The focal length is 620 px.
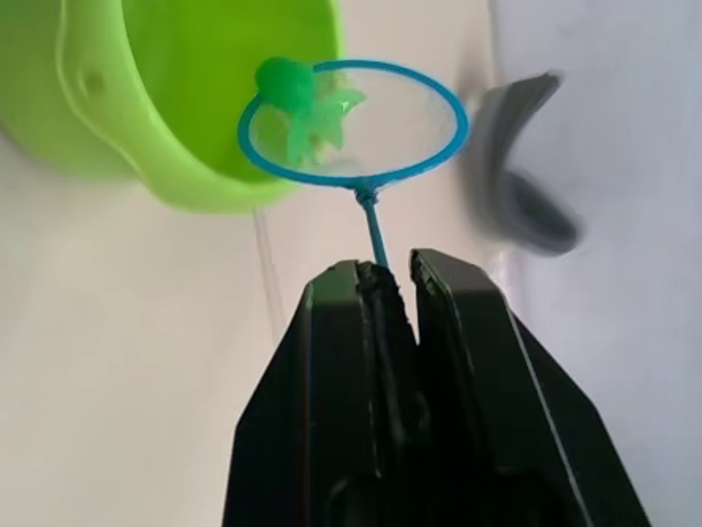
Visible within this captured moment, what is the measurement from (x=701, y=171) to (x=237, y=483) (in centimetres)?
62.2

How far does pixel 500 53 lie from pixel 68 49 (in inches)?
20.98

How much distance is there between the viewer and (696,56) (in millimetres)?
539

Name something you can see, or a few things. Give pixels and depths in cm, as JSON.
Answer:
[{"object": "green fish", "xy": [304, 114], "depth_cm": 18.3}]

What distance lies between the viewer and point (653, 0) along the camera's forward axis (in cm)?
53.9

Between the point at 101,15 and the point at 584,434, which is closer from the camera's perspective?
the point at 584,434

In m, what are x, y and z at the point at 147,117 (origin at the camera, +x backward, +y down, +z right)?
(-0.160, -0.038, -0.053)

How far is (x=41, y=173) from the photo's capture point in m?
0.22

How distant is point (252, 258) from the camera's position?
33.4 centimetres

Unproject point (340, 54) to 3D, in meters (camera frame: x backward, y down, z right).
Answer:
(-0.218, -0.075, -0.004)

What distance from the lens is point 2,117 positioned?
8.02 inches

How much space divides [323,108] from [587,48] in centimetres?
48.1

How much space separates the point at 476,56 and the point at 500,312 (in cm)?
56.7

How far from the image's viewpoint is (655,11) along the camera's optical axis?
542 millimetres

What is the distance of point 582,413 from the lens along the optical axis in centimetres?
6.2

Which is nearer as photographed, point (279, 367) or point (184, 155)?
point (279, 367)

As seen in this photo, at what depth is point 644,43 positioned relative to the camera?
0.56 metres
